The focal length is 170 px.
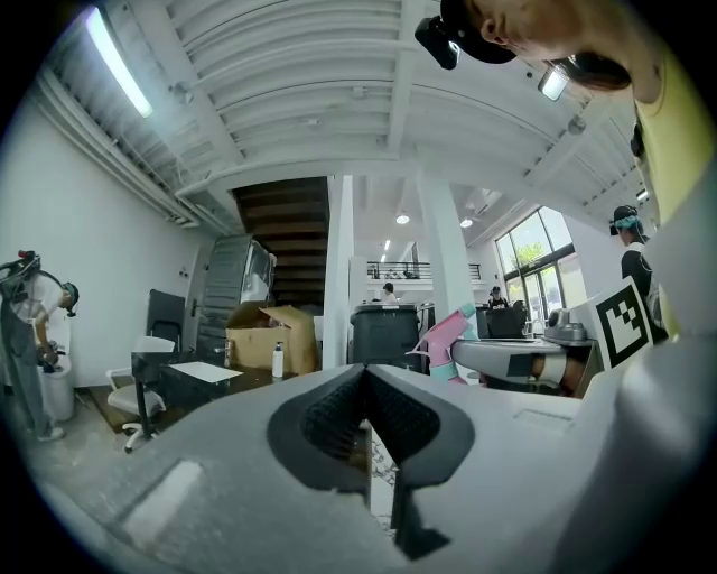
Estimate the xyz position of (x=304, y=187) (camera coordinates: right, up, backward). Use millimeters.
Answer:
(-665, 1151, -1791)

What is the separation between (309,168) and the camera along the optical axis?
147.5 cm

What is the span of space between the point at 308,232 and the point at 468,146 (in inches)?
85.48

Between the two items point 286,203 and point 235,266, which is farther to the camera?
point 286,203

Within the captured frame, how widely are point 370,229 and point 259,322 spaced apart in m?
5.882

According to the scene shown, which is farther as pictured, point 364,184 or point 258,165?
point 364,184

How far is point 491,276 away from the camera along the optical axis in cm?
660.4

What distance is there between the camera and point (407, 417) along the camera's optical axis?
0.064 metres

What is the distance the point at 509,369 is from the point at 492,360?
1.8 cm

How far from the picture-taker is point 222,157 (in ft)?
3.893

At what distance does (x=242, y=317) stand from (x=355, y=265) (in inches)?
67.30

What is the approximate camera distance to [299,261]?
8.299ft

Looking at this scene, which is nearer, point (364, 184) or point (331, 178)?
point (331, 178)

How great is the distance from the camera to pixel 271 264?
184.6cm

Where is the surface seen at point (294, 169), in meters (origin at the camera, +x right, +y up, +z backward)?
(-0.675, 1.174, -1.466)

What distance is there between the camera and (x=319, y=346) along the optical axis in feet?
5.310

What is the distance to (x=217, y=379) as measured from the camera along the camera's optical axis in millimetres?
621

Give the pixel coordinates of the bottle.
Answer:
(447,339)
